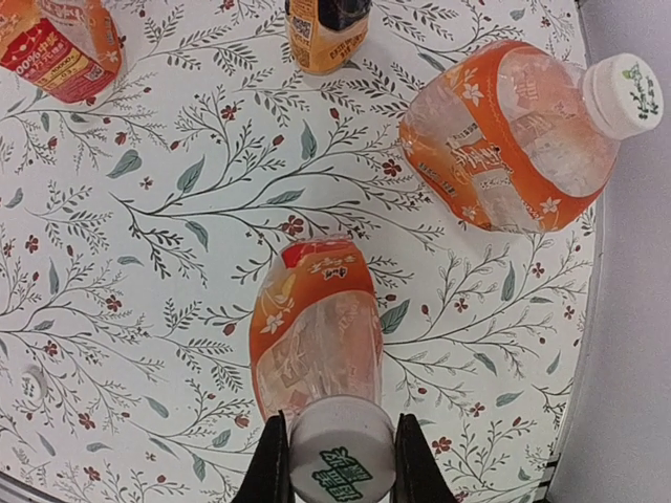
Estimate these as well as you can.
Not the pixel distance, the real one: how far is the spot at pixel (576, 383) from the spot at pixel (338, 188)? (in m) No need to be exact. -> Somewhere around 0.33 m.
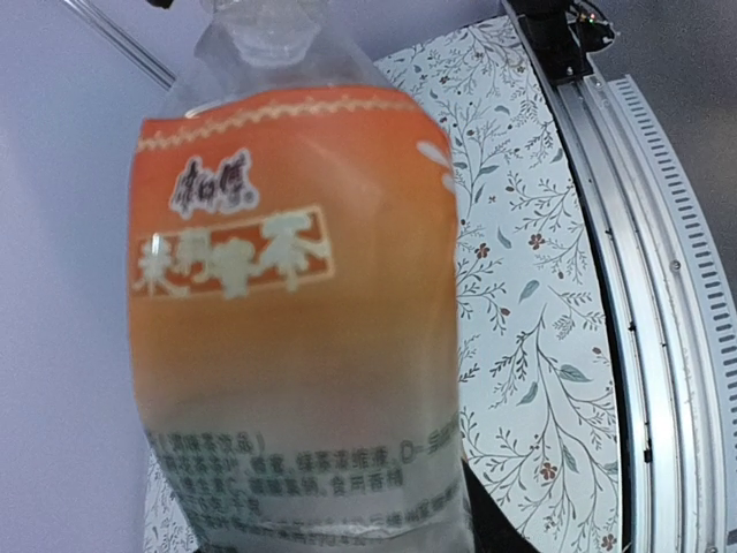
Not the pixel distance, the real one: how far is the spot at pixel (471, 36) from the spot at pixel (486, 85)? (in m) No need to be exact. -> Somewhere around 0.16 m.
